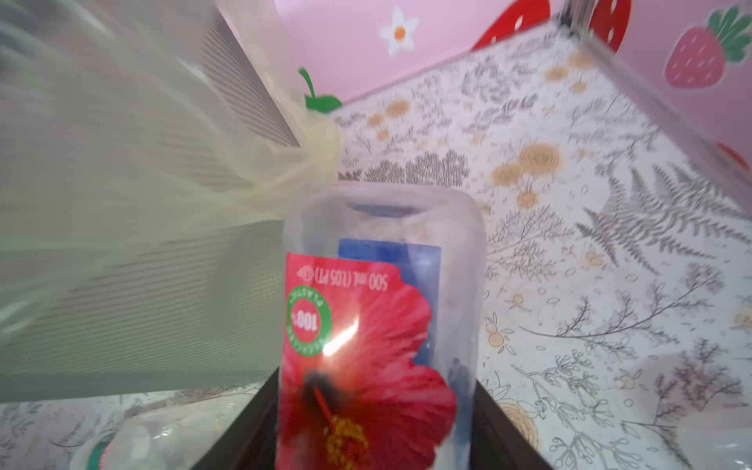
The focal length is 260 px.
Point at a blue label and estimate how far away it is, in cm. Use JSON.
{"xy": [416, 260], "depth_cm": 6.2}
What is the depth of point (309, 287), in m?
0.07
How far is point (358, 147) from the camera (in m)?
0.42
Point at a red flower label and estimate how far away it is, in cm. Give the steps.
Location: (366, 407)
Edges: (282, 361), (431, 368)
Span in pixels = sqrt((431 - 282)**2 + (368 - 361)**2) = 149 px
Real span ~ 3.7 cm
Distance from the camera = focal length * real span / span in pixels = 260 * 3.7 / 149 = 6.5 cm
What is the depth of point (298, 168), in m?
0.16
